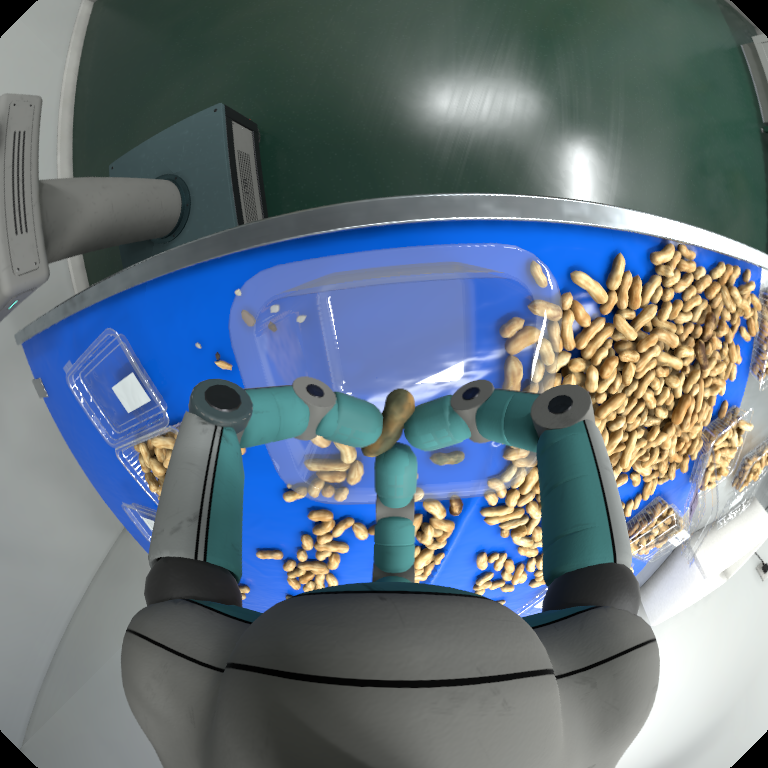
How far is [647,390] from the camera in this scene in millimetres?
256

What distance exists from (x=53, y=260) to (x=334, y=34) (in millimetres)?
1099

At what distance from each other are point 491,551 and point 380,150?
1097 millimetres

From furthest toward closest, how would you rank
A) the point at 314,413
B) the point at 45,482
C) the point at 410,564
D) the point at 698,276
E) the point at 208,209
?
the point at 45,482 → the point at 208,209 → the point at 698,276 → the point at 410,564 → the point at 314,413

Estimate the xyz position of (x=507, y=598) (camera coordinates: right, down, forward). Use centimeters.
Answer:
(26.9, 46.7, 53.0)

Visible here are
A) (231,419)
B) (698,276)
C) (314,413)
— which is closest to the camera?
(231,419)

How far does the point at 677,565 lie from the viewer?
0.460m

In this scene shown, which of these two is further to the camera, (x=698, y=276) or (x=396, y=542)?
(x=698, y=276)

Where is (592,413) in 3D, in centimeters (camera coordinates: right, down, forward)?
(6.6, 0.9, 8.3)

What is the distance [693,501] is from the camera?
0.930ft

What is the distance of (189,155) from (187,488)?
93.8 cm

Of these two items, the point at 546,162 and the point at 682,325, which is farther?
the point at 546,162

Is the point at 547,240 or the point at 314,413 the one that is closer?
the point at 314,413

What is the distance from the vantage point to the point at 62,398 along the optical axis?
334mm

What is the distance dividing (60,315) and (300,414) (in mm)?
444

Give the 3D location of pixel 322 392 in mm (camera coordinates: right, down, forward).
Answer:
(-25, 4, 127)

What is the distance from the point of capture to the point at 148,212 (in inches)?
19.73

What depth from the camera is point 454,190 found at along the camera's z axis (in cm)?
85.7

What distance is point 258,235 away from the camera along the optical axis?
22.1 centimetres

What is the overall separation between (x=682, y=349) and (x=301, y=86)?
4.015ft

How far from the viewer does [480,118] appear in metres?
0.723

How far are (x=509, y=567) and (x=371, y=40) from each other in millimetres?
1491

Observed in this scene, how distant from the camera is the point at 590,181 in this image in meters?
0.778
